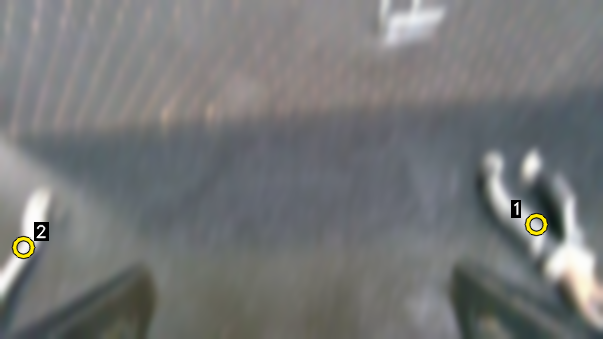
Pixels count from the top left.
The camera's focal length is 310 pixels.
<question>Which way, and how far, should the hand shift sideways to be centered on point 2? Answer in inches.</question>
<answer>left by 9.6</answer>
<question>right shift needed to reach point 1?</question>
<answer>yep</answer>
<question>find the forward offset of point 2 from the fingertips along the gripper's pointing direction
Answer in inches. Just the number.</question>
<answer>4.7</answer>
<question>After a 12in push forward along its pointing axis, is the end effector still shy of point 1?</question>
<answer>nope</answer>
